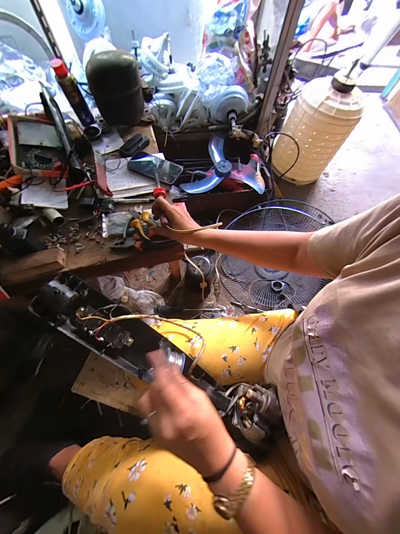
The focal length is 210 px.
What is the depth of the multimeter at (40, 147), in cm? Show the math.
Endpoints: (32, 115), (32, 177)
Physical size ≈ 16.9 cm
Size in the image = 177 − 115 = 62 px
Depth = focal length × physical size ÷ size in the image = 210 × 16.9 ÷ 62 = 57.2 cm
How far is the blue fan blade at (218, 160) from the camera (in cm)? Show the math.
Endpoints: (179, 186), (265, 186)
Physical size ≈ 36.4 cm
Size in the image = 265 − 179 = 86 px
Depth = focal length × physical size ÷ size in the image = 210 × 36.4 ÷ 86 = 88.9 cm
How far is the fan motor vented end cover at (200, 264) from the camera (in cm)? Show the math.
Endpoints: (186, 267), (213, 267)
Physical size ≈ 9.7 cm
Size in the image = 213 − 186 = 27 px
Depth = focal length × physical size ÷ size in the image = 210 × 9.7 ÷ 27 = 75.4 cm
